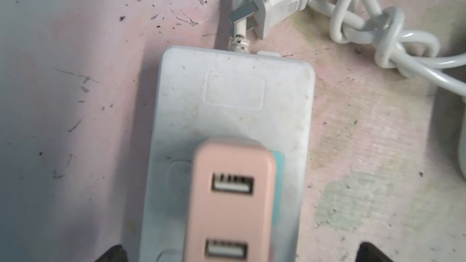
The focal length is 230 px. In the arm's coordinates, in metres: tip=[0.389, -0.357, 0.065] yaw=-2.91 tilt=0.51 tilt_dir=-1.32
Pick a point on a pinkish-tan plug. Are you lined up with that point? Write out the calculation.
Pinkish-tan plug: at (228, 216)
Where the gripper would land: (241, 247)
Error right in the picture ~ -0.003 m
Error up in the picture ~ 0.021 m
Picture right, in the arm's axes = (cos(yaw), sin(yaw)) = (cos(-2.91), sin(-2.91)) = (-0.973, -0.230)
Picture up, in the arm's axes = (-sin(yaw), cos(yaw)) = (0.230, -0.973)
Move = error right * picture right + error up * picture up = -0.003 * (-0.973, -0.230) + 0.021 * (0.230, -0.973) = (0.008, -0.020) m
New position = tip + move = (0.389, -0.357) + (0.008, -0.020) = (0.397, -0.377) m
Length of the move = sqrt(0.008**2 + (-0.020)**2) = 0.022 m
Lined up (within 0.02 m)? 0.022 >= 0.02, so no
